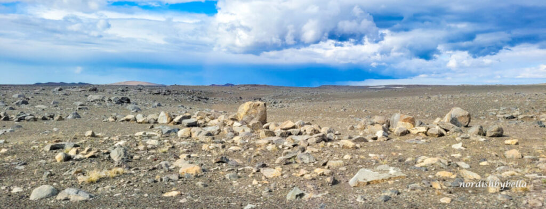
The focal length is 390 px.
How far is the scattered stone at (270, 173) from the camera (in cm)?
662.1
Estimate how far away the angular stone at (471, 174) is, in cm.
589.1
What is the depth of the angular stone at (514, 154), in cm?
714.5
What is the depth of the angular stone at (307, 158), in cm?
740.2
